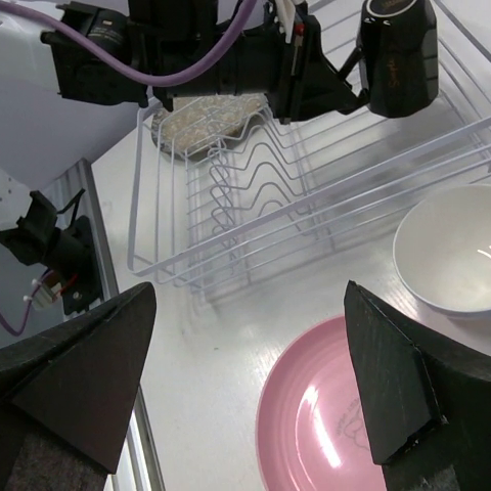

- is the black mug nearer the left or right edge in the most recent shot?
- right
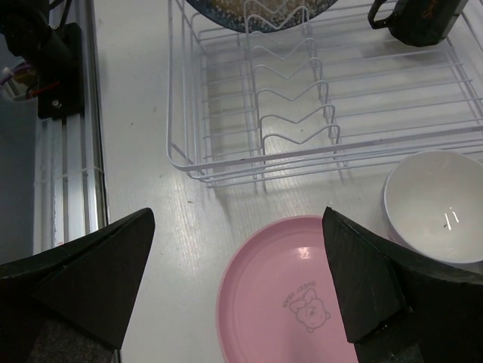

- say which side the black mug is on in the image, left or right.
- right
